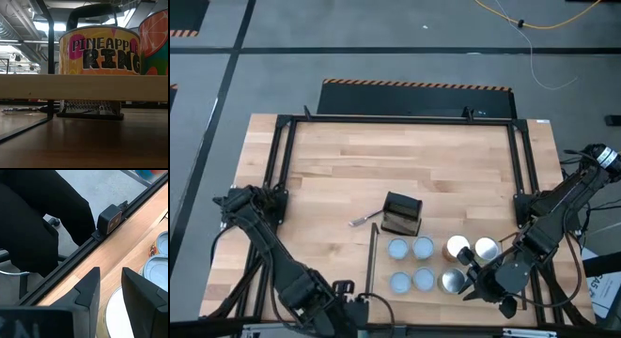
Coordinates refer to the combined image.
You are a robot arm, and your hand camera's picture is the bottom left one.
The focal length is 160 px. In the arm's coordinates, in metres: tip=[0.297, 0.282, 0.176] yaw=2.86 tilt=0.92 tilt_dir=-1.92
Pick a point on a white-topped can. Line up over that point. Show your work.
White-topped can: at (113, 316)
Going straight down, the gripper lands at: (92, 318)
Gap right in the image ≈ 0.009 m
Gap up in the image ≈ -0.019 m
Image right, in the arm's axes = (cos(yaw), sin(yaw)) = (cos(2.86), sin(2.86)) = (-0.961, 0.278)
Image up, in the arm's axes = (-sin(yaw), cos(yaw)) = (-0.278, -0.961)
Move = gap right × image right + gap up × image up = 0.009 × (-0.961, 0.278) + (-0.019) × (-0.278, -0.961) = (-0.003, 0.021) m
Target = tip + move = (0.297, 0.282) + (-0.003, 0.021) = (0.294, 0.303) m
Length of the move = √((-0.003)² + 0.021²) = 0.021 m
Lined up before moving (within 0.02 m)? 0.021 ≥ 0.02, so no
